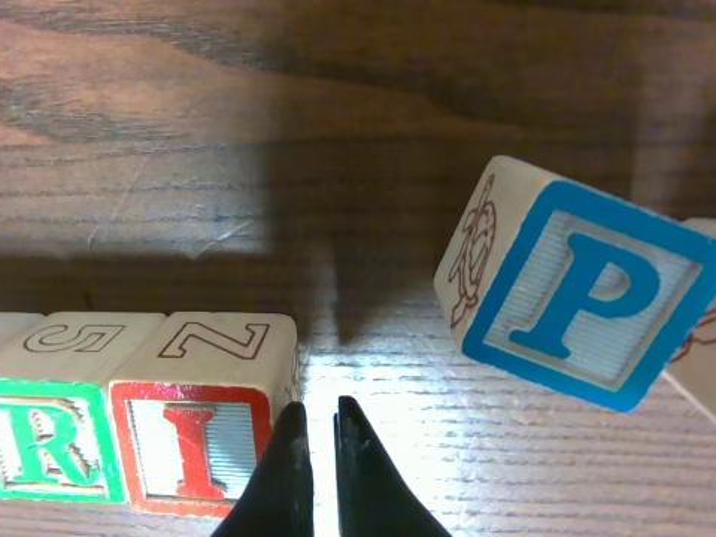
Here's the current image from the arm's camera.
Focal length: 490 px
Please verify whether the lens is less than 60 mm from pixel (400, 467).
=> No
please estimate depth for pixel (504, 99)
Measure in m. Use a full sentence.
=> Pixel (504, 99) lies at roughly 0.094 m from the camera.
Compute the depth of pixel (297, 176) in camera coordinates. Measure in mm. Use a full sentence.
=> Looking through the camera, pixel (297, 176) is about 99 mm away.
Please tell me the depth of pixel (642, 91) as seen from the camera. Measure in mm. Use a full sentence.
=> Seen from the camera, pixel (642, 91) lies at a depth of 94 mm.
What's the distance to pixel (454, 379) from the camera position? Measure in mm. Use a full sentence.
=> Pixel (454, 379) sits 113 mm from the camera.
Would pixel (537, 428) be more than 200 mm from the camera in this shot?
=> No
